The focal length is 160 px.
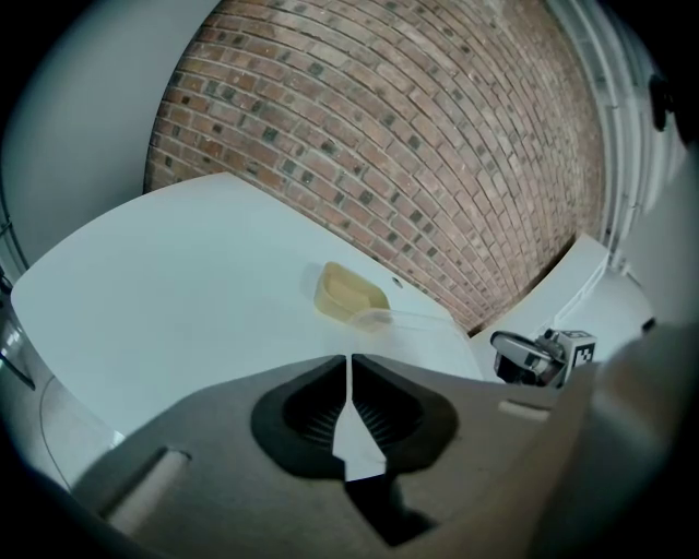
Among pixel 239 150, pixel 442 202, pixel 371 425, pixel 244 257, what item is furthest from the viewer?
pixel 442 202

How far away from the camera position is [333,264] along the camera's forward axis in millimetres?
342

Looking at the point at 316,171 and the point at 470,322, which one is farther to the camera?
the point at 470,322

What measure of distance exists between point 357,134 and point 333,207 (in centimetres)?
24.2

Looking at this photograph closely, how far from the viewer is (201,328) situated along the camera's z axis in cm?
14.7

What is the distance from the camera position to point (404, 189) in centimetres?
50.2

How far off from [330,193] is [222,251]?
38.4 cm

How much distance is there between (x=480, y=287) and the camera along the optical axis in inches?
33.25

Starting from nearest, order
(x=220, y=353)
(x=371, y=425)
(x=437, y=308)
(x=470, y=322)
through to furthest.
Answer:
(x=371, y=425), (x=220, y=353), (x=437, y=308), (x=470, y=322)

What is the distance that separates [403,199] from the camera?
0.524 meters

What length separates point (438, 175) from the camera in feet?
1.545

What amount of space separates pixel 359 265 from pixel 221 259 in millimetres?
389

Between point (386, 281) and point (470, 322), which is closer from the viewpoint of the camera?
point (386, 281)

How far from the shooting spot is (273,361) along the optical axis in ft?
0.587

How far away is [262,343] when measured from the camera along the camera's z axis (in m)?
0.186

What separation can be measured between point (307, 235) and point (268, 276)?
0.225m

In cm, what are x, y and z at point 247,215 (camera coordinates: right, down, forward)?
(-24.0, -14.7, 33.9)

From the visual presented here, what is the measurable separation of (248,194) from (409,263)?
650 millimetres

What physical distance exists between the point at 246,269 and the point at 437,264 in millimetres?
746

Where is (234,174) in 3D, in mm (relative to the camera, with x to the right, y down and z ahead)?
(-375, -340, 422)

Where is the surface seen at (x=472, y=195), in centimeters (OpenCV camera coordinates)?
(47.7, -31.8, 51.3)

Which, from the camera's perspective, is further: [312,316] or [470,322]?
[470,322]

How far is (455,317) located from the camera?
1.010 meters
